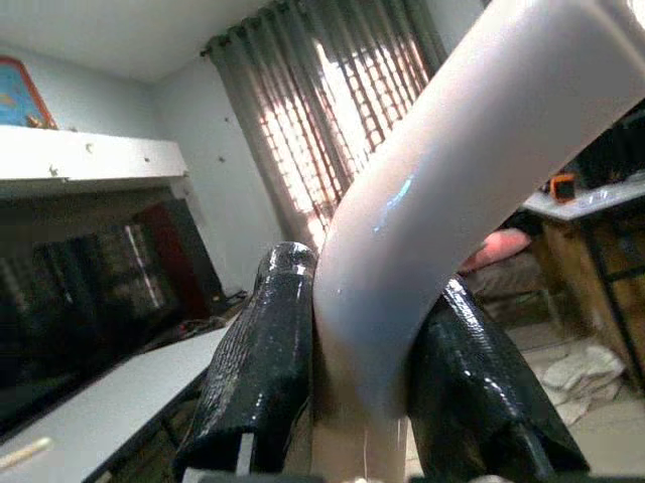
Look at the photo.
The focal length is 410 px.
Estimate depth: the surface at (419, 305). 6.4 centimetres, roughly.
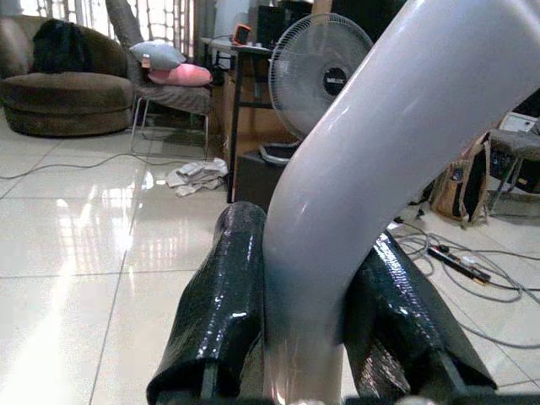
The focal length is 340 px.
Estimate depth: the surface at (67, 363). 75.6 centimetres, roughly.
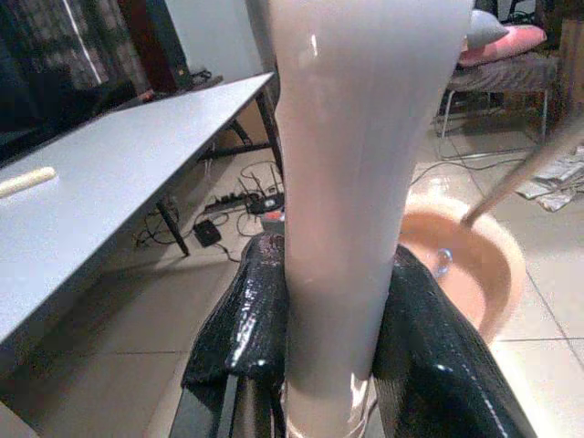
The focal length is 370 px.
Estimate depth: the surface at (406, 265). 7.5 centimetres, roughly.
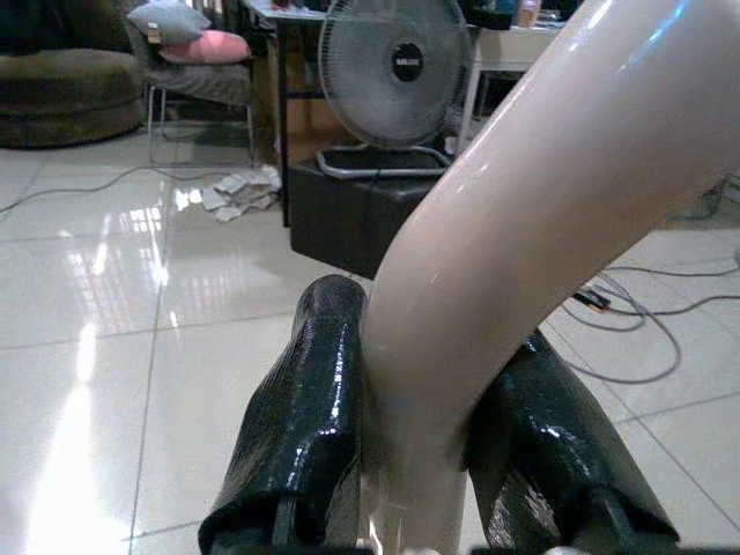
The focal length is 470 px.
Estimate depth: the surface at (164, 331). 115.1 centimetres, roughly.
